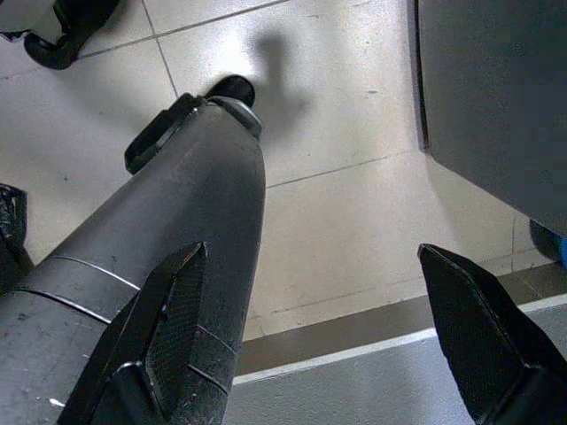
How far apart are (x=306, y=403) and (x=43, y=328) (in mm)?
702

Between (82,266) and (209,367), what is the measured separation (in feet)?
0.173

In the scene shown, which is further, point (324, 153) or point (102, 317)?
point (324, 153)

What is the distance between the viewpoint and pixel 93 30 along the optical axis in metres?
0.520

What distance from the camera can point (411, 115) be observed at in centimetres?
62.3

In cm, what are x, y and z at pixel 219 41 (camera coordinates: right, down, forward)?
(-10.2, -26.2, 56.7)

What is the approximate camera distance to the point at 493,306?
79 mm

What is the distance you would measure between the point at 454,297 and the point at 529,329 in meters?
0.020

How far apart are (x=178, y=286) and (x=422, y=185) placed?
65.9 centimetres

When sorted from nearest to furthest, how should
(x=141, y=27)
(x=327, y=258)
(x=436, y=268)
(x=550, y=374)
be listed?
1. (x=550, y=374)
2. (x=436, y=268)
3. (x=141, y=27)
4. (x=327, y=258)

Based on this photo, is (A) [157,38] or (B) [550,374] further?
(A) [157,38]

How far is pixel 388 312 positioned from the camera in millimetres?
791

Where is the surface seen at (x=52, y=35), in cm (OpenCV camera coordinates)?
(-31.4, -23.1, 48.6)

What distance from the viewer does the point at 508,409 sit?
74mm

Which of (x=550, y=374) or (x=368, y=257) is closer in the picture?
(x=550, y=374)

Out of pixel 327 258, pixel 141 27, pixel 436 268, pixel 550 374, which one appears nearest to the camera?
pixel 550 374

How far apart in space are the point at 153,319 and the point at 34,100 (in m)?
0.685

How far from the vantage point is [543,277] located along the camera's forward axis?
0.765 meters

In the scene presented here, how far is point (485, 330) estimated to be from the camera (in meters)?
0.079

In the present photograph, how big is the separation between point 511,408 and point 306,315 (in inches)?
29.42

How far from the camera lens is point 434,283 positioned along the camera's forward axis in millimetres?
106

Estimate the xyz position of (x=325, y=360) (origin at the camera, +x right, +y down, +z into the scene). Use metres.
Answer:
(0.087, 0.324, 0.746)

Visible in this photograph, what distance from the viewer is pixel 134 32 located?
0.557 metres
